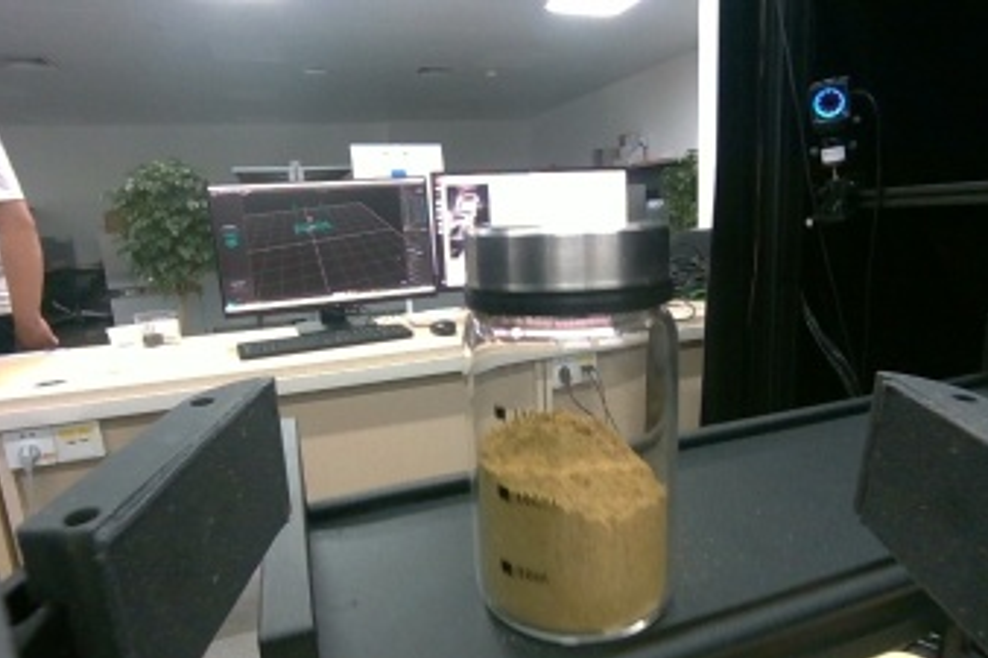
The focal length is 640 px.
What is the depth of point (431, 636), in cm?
17.0
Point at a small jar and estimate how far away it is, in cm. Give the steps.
Position in the image: (568, 337)
Endpoints: (571, 235), (571, 641)
Span in the image = 641 - 235 = 406 px
Physical span ≈ 10.4 cm
Depth = focal length · physical span / span in the image = 640 · 10.4 / 406 = 16.4 cm
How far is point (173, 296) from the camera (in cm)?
341.6
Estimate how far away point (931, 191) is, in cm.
108.9
